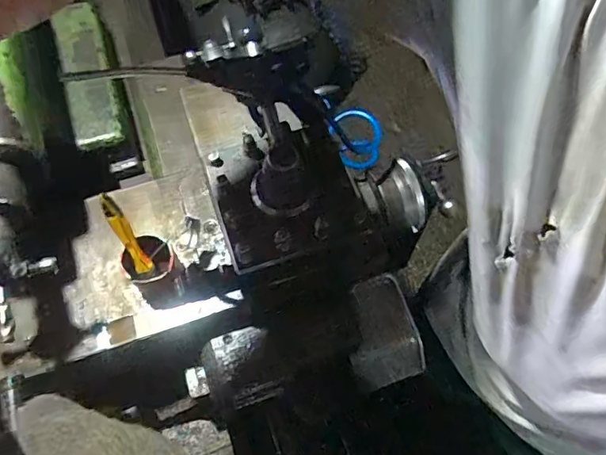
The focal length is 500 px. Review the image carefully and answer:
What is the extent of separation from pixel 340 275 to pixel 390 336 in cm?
10.9

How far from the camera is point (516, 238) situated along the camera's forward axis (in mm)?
353

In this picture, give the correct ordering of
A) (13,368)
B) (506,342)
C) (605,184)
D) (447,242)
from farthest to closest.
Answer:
(447,242) → (13,368) → (506,342) → (605,184)

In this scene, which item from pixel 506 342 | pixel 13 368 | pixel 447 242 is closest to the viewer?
pixel 506 342

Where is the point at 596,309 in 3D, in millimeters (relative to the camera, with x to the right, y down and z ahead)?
(191, 53, 328)

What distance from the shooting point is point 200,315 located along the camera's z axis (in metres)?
0.624

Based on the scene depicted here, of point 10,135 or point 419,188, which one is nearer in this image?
point 10,135

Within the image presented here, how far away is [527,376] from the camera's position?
0.463 meters

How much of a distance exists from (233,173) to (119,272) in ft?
0.743

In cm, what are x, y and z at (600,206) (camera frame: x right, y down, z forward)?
(16.2, -1.1, 27.3)

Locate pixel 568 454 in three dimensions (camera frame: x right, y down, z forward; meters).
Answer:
(0.328, 0.280, 0.620)

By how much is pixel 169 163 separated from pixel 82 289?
243mm

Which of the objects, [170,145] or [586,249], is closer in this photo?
[586,249]

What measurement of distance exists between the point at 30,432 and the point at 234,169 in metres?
0.340

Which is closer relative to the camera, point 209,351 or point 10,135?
point 10,135

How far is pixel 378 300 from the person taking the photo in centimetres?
70.6

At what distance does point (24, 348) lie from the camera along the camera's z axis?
596mm

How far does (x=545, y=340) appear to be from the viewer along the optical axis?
0.404 metres

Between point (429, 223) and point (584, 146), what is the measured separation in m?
0.473

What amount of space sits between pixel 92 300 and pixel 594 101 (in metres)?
0.574

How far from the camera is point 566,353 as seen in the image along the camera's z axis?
0.388m

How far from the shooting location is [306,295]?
2.266 ft

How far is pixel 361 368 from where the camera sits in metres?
0.691
